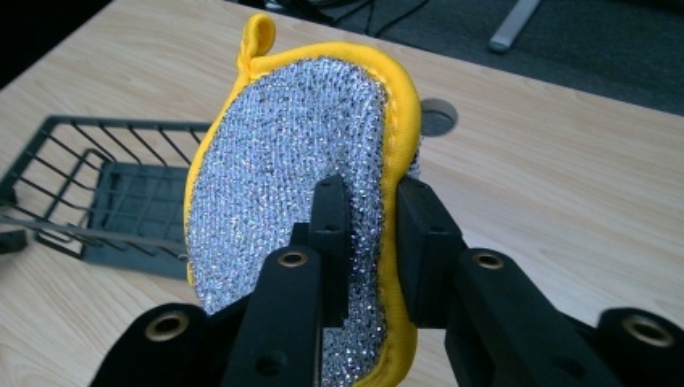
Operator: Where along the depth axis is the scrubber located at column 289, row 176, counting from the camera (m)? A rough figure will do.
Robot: Seen from the camera, the scrubber located at column 289, row 176 lies at a depth of 0.11m.
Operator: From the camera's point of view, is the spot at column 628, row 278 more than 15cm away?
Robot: yep
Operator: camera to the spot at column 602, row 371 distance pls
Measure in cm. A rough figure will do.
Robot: The camera is separated from the spot at column 602, row 371 by 5cm.
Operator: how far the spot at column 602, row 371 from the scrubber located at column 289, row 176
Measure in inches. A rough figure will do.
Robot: The vector from the spot at column 602, row 371 to the scrubber located at column 289, row 176 has a length of 3in.
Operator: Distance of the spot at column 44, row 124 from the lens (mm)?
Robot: In camera coordinates, the spot at column 44, row 124 has a depth of 273mm.
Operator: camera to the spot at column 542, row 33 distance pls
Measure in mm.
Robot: The spot at column 542, row 33 is at a depth of 1251mm.
